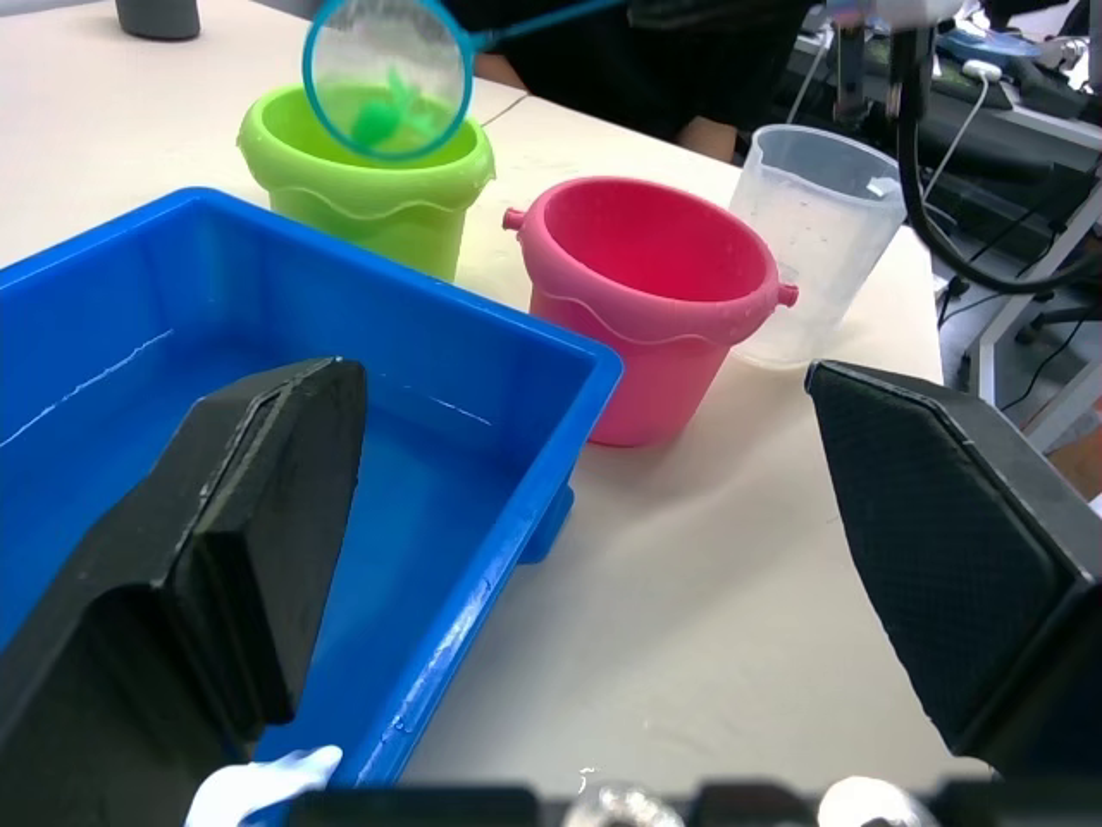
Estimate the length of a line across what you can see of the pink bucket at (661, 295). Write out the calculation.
True span ~ 11.9 cm
Edge pixels: (604, 178), (707, 390)
Span in the image = sqrt((707 - 604)**2 + (390 - 178)**2) = 236 px
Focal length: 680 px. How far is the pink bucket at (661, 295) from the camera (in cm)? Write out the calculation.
Depth = focal length * true span / span in the image = 680 * 11.9 / 236 = 34.3 cm
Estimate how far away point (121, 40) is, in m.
0.63
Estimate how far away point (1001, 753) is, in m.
0.06
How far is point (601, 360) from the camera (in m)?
0.25
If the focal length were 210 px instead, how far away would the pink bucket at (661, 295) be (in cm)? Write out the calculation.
Depth = focal length * true span / span in the image = 210 * 11.9 / 236 = 10.6 cm
